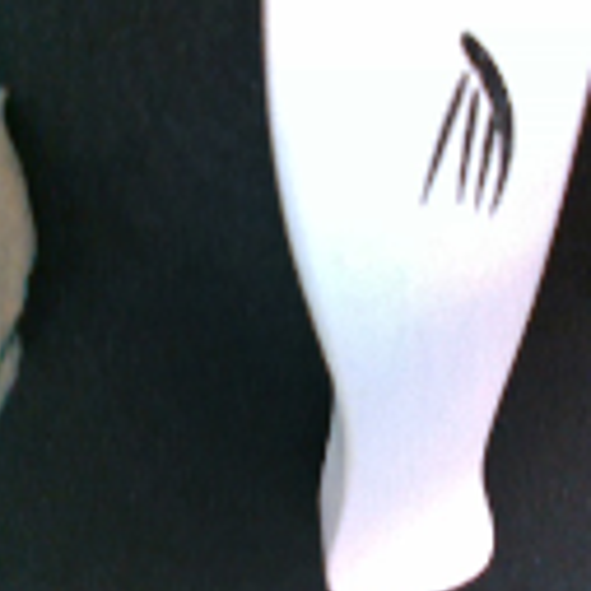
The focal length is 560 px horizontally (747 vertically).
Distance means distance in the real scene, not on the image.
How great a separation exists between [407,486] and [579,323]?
0.110ft

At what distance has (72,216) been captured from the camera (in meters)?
0.074

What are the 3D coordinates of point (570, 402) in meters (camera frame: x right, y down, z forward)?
(0.043, 0.013, 0.091)

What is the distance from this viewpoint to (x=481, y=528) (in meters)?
0.080

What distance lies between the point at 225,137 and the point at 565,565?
0.086 m

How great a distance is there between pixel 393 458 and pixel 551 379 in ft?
0.109

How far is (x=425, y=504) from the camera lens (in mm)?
75

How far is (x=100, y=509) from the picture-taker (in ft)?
0.309

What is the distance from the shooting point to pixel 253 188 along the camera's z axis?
7.2 centimetres

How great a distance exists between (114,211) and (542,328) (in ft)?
0.204

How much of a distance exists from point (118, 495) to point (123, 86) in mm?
51

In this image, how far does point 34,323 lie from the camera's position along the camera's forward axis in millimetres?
80

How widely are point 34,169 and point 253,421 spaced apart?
0.132 feet

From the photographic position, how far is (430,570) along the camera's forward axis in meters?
0.081

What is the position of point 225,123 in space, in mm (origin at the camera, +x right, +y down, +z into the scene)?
(-8, -16, 69)

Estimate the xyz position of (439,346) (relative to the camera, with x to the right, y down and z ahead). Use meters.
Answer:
(0.016, 0.004, 0.063)

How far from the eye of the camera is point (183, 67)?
67 mm

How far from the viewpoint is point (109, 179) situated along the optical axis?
72mm
